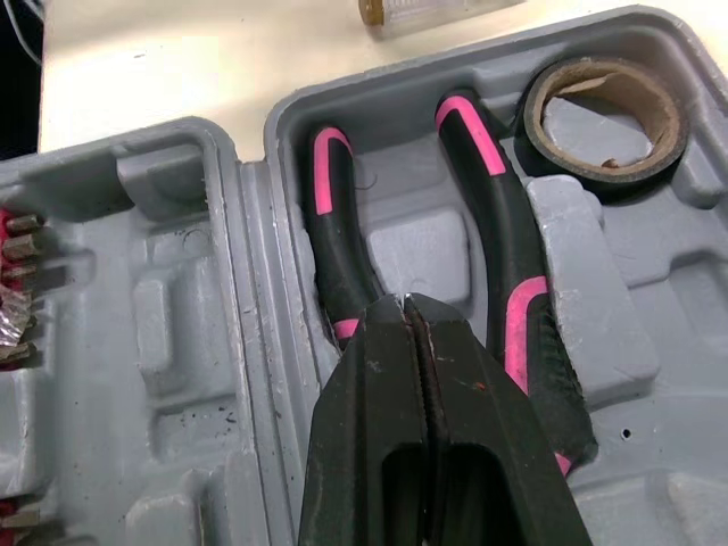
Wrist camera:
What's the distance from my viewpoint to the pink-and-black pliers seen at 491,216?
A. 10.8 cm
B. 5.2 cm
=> A
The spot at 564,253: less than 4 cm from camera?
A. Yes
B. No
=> B
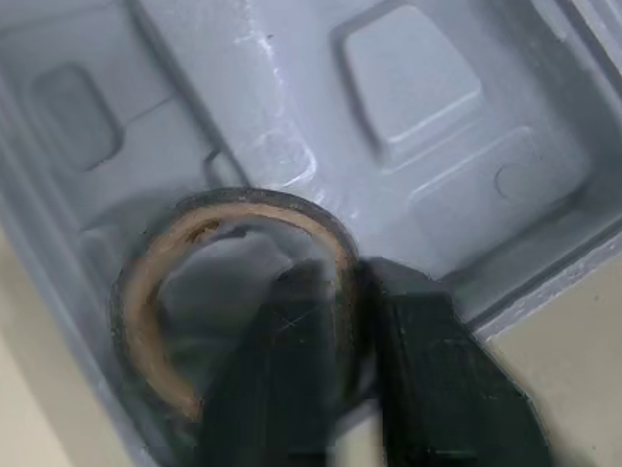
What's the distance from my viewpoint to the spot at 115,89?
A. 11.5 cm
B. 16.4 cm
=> A
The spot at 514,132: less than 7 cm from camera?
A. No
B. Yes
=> A
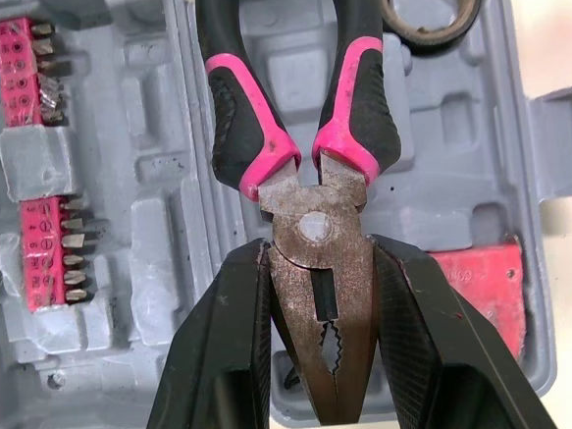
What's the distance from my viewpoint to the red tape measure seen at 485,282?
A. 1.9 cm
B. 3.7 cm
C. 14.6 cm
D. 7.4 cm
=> C
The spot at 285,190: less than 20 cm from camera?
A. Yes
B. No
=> A
